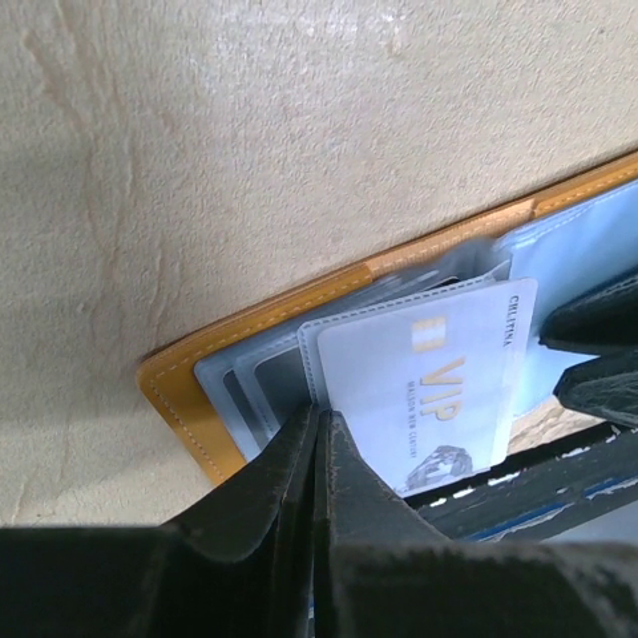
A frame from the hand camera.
Prompt: with the pale VIP credit card at (420, 362) stationary, does the gripper need to move left to line up with it?
Response: no

Prompt: Straight-line distance from the fingertips of the gripper to the card holder at (165, 378): greater than 9 centimeters?
Response: no

